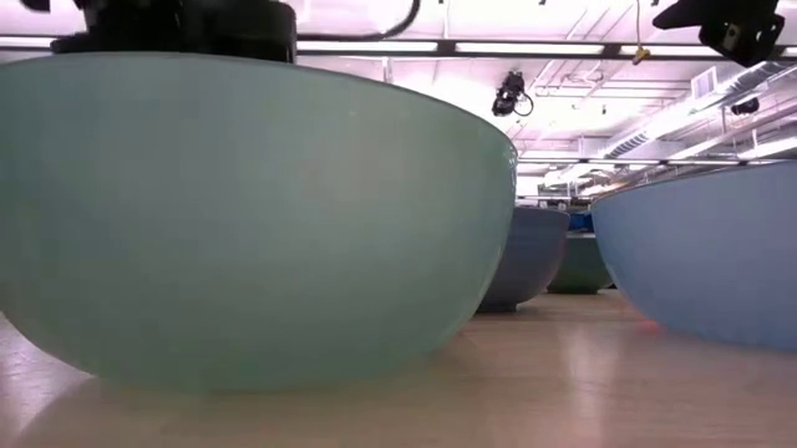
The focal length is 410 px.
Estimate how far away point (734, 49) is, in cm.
34.1
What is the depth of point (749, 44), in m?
0.34
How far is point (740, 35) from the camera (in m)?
0.34
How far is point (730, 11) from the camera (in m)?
0.29
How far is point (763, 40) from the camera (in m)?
0.31
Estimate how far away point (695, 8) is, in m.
0.29
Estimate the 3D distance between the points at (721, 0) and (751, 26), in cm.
3.6
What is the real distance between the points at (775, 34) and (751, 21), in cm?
3.4
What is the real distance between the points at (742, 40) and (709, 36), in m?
0.03
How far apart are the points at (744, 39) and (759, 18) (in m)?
0.06
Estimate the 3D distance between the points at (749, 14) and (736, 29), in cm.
5.0
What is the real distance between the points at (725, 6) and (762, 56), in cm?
7.7
